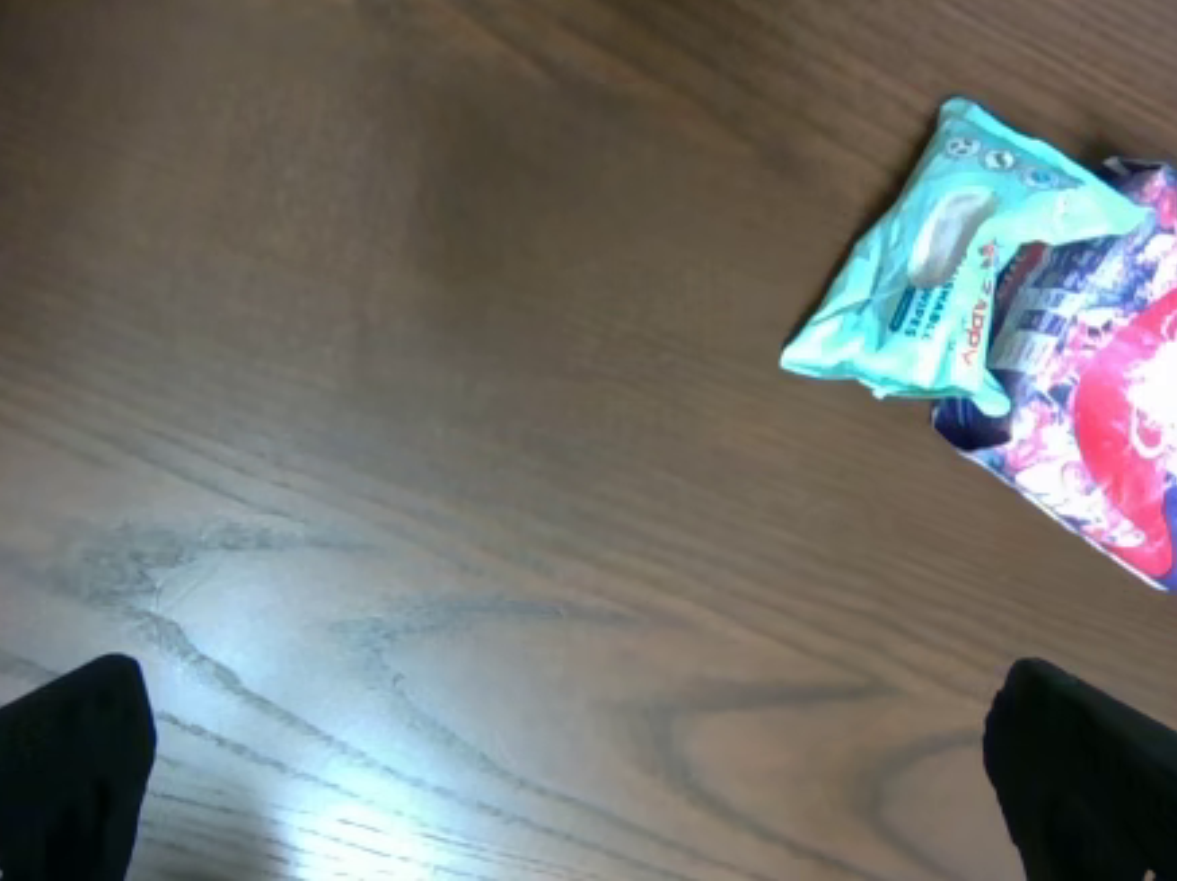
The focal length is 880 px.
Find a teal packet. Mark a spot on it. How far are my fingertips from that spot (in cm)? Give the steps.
Where the fingertips would meet: pixel (559, 708), depth: about 9.5 cm
Teal packet: pixel (997, 195), depth: about 30.6 cm
Ahead = object depth - fingertip depth = 30.6 - 9.5 = 21.1 cm
Right of the fingertips: about 15.2 cm
Down from the fingertips: about -10.5 cm
Straight-line distance = sqrt(ahead^2 + right^2 + down^2) = sqrt(21.1^2 + 15.2^2 + (-10.5)^2) = 28.0 cm
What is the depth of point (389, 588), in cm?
32.0
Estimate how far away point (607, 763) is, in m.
0.338
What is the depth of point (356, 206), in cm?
31.4
